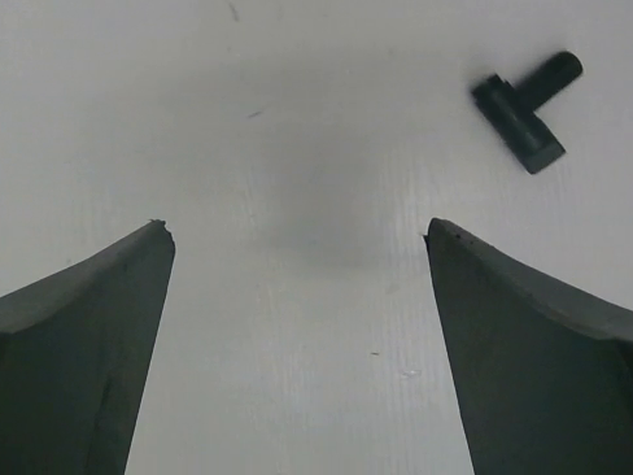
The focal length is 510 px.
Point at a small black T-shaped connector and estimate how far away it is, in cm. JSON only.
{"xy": [507, 105], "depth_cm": 30.9}
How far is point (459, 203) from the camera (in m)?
0.330
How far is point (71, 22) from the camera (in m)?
0.342
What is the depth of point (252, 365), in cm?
33.8
